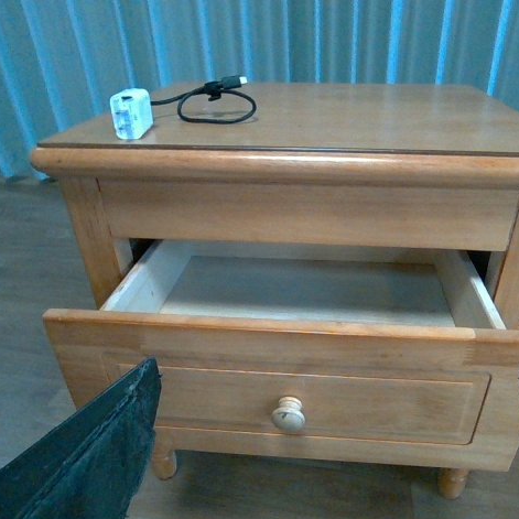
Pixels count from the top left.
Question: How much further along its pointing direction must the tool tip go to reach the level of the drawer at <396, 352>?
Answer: 16.3 centimeters

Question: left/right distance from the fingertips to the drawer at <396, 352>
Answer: Right: 6.1 centimeters

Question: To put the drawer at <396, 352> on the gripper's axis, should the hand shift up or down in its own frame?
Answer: Down

